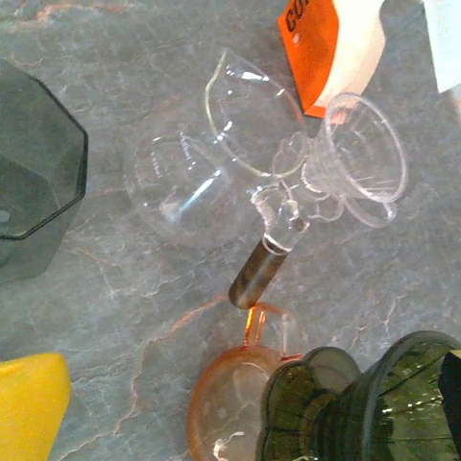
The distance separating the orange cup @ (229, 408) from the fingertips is 209 mm.
